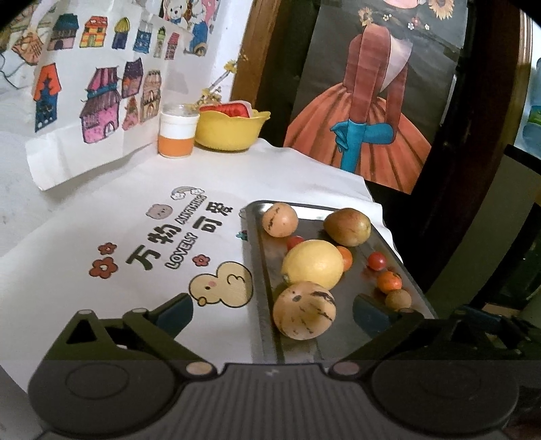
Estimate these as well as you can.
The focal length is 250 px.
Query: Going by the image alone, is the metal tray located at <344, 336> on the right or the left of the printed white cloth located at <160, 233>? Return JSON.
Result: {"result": "right"}
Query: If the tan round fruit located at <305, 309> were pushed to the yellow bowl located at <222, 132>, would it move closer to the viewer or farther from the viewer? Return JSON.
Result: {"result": "farther"}
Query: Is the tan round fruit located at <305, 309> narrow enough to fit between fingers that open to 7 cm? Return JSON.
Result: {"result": true}
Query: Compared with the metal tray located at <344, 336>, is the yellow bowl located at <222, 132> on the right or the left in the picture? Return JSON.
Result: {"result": "left"}
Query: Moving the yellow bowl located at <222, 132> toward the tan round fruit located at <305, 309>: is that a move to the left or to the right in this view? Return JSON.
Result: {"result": "right"}
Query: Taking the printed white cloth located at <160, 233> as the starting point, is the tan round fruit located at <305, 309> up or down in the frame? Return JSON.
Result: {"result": "down"}
